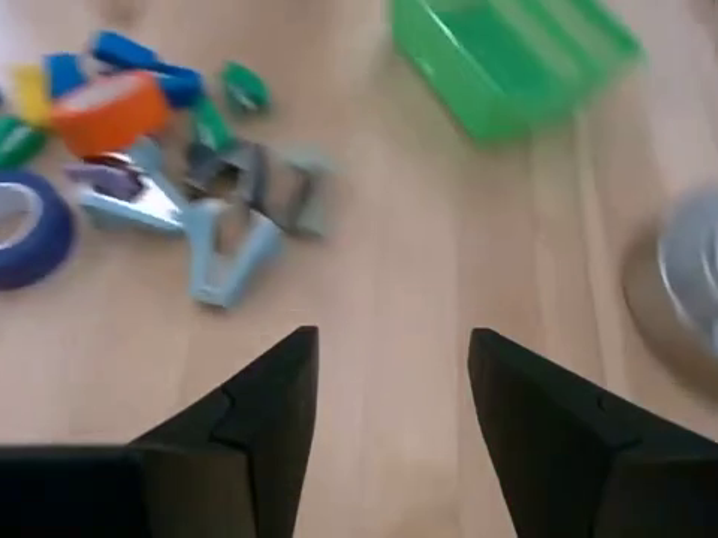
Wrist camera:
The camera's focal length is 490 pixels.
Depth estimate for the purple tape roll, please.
The camera is 0.261 m from the purple tape roll.
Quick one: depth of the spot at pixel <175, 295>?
It's about 0.259 m away.
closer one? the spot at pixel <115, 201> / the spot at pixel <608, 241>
The spot at pixel <115, 201> sits closer.
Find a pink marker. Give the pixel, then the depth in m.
There isn't a pink marker in this view.
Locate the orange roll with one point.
<109, 111>
